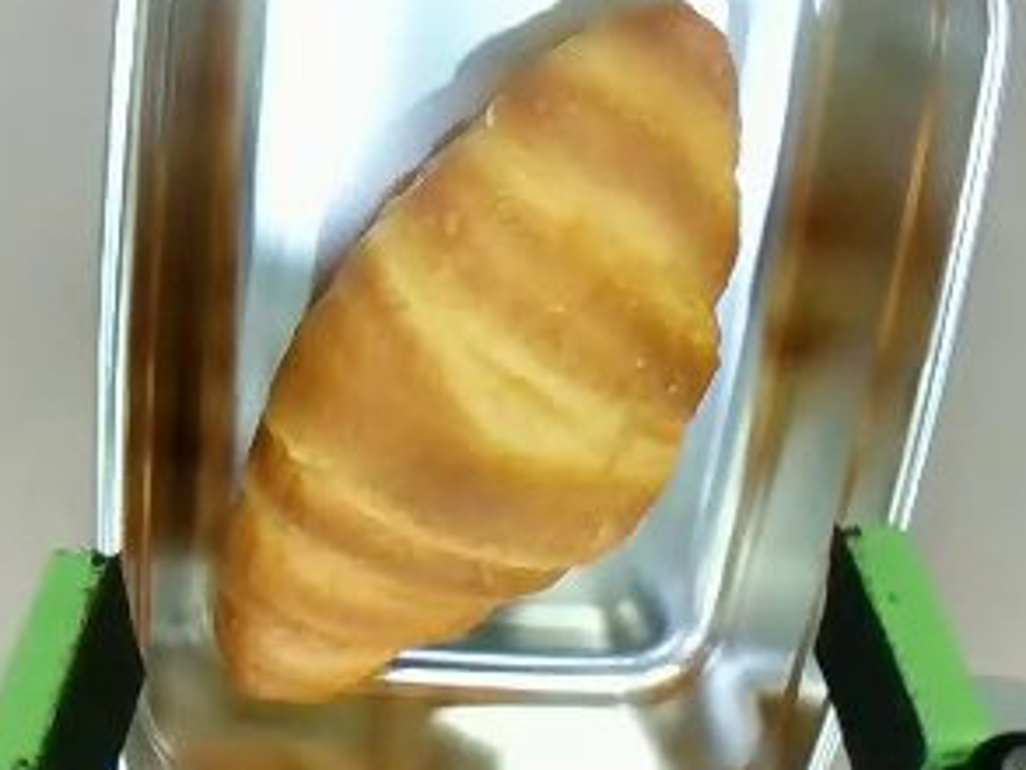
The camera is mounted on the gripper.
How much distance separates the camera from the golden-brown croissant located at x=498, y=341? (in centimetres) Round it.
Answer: 19
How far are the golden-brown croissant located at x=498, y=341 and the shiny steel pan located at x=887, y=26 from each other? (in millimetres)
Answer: 84
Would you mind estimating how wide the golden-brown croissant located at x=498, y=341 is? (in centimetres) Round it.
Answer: 7
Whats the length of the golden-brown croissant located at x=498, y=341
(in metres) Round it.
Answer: 0.14
